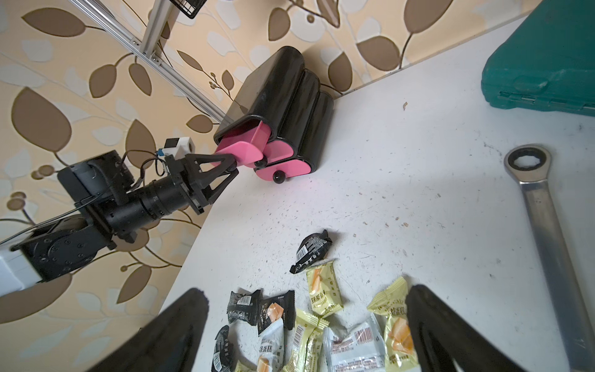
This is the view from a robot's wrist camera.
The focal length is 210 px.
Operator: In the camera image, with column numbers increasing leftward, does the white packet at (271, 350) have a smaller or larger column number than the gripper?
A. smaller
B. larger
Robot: B.
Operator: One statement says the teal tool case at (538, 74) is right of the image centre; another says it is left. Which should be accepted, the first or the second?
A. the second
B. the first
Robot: B.
